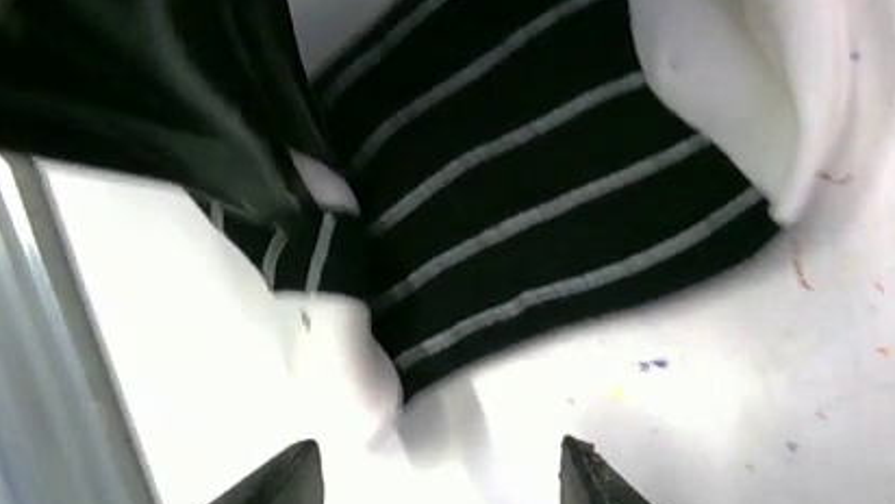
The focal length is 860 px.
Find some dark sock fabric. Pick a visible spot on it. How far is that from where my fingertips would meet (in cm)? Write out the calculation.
Where the fingertips would meet: pixel (436, 462), depth ≈ 14.9 cm
Dark sock fabric: pixel (533, 192), depth ≈ 18.6 cm
Ahead = object depth - fingertip depth = 18.6 - 14.9 = 3.7 cm
Right of the fingertips ≈ 2.0 cm
Down from the fingertips ≈ -5.4 cm
Total distance = √(ahead² + right² + down²) = √(3.7² + 2.0² + (-5.4)²) = 6.8 cm
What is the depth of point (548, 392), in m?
0.202
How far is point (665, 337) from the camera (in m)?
0.184
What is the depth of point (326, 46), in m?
0.207
